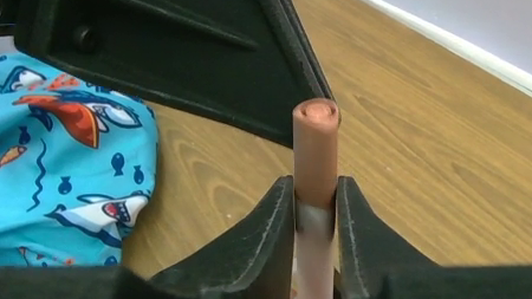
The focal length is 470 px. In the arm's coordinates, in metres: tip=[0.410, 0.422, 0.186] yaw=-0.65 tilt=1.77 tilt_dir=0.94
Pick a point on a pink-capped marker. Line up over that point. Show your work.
Pink-capped marker: pixel (316, 136)
Going straight down, the gripper lands at: (315, 187)
Error right in the picture: about -0.001 m
Error up in the picture: about -0.006 m (measured parallel to the ground, though from here the point appears above the landing spot)
Picture right, in the arm's axes = (cos(yaw), sin(yaw)) = (cos(-0.65), sin(-0.65)) = (0.796, -0.605)
Picture up, in the arm's axes = (-sin(yaw), cos(yaw)) = (0.605, 0.796)
Move = error right * picture right + error up * picture up = -0.001 * (0.796, -0.605) + (-0.006) * (0.605, 0.796) = (-0.004, -0.004) m
New position = tip + move = (0.410, 0.422) + (-0.004, -0.004) = (0.406, 0.418) m
Distance to move = sqrt((-0.004)^2 + (-0.004)^2) = 0.006 m
Lined up before the move (within 0.02 m)? 0.006 < 0.02, so yes
